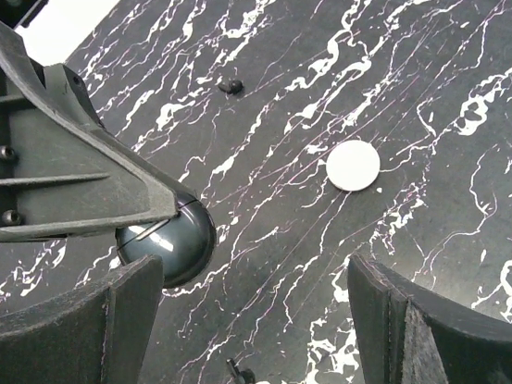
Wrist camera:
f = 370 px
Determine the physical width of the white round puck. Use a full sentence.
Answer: The width of the white round puck is 50 mm.
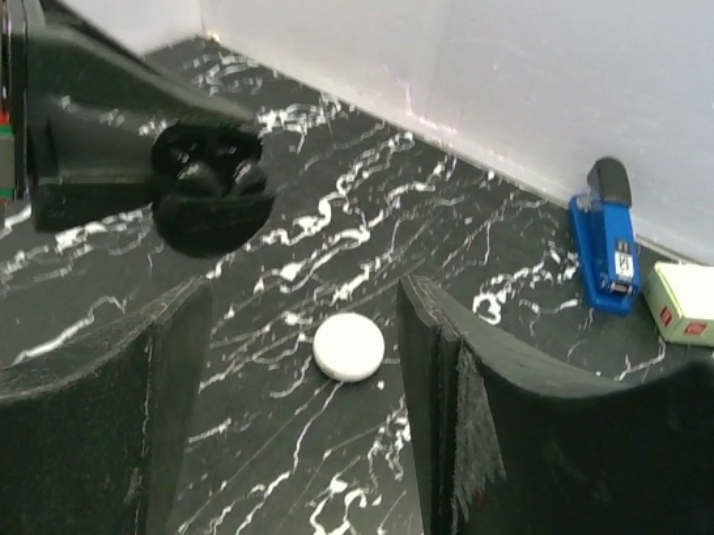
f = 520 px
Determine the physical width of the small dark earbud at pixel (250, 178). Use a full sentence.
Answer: The width of the small dark earbud at pixel (250, 178) is 13 mm.
